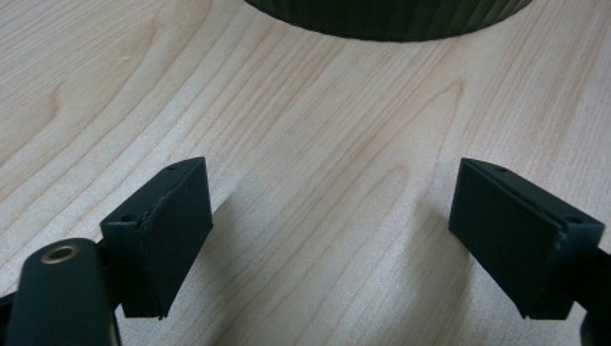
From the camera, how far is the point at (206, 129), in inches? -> From the lens, the point at (206, 129) is about 4.7 in away.
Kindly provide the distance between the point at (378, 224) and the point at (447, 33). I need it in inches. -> A straight line from the point at (378, 224) to the point at (447, 33) would be 3.7 in long.
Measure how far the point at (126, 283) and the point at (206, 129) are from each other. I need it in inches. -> From the point at (126, 283) to the point at (206, 129) it is 2.8 in.
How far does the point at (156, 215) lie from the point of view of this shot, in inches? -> The distance between the lens and the point at (156, 215) is 2.5 in.
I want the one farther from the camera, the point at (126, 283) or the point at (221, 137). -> Comparing the point at (126, 283) with the point at (221, 137), the object at greater depth is the point at (221, 137).
